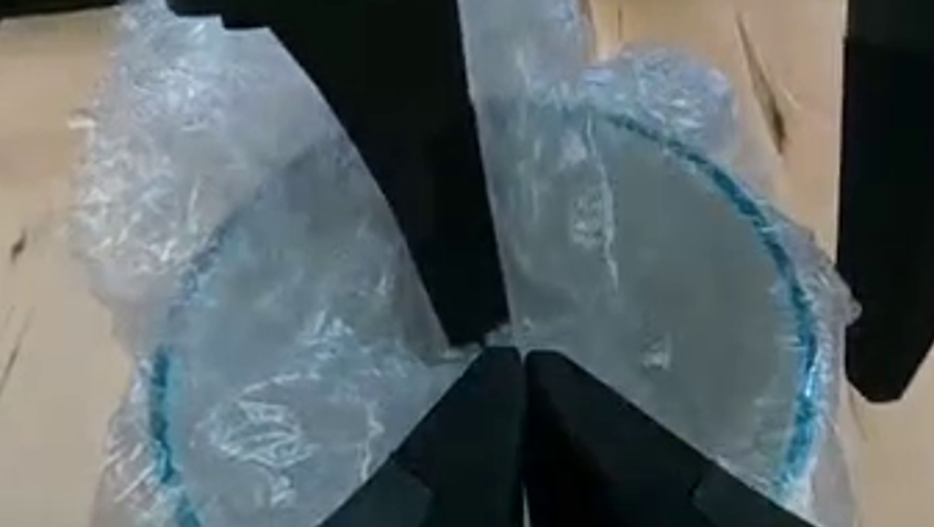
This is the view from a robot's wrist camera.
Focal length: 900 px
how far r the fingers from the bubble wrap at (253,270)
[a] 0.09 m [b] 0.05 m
b
